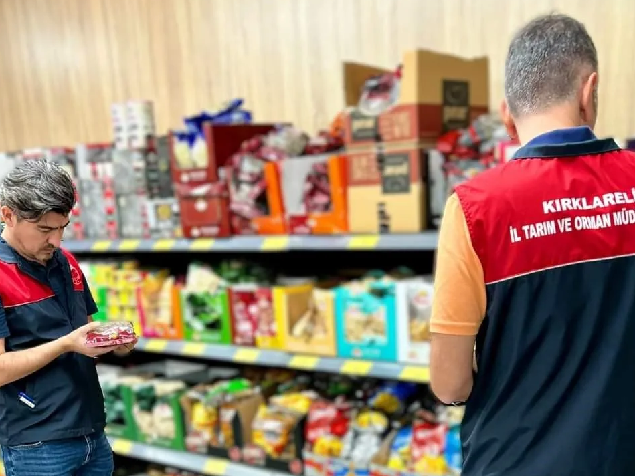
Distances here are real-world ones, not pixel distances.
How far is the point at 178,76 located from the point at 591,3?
88.3 inches

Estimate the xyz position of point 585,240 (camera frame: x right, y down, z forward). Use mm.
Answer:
(442, 4, 1084)

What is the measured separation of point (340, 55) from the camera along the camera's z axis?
10.4ft

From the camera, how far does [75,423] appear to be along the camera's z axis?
1.63 metres

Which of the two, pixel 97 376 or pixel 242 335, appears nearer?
pixel 97 376

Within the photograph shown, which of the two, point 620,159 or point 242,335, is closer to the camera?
point 620,159

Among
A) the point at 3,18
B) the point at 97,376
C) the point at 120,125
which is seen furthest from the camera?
the point at 3,18

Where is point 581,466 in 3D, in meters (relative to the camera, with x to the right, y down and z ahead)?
(0.46, 0.40, 1.14)

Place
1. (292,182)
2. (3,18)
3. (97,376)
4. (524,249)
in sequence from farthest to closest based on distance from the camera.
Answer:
(3,18) > (292,182) > (97,376) > (524,249)

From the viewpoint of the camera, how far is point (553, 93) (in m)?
1.13

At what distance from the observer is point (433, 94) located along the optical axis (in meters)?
2.21

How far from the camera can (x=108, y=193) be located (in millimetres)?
3018

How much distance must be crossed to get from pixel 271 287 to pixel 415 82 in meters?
1.01

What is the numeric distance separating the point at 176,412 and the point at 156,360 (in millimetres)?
800

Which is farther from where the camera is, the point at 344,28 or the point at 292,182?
the point at 344,28

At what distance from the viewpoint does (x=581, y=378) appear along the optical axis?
3.72 feet

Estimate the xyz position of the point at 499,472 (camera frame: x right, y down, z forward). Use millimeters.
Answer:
(328, 424, 1177)

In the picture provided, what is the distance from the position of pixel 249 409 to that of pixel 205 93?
1.84m

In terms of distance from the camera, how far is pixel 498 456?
3.87 feet

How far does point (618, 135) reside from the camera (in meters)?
2.53

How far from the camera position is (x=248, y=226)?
2661 mm

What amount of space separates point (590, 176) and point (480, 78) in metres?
1.49

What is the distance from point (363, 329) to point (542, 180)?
4.44 feet
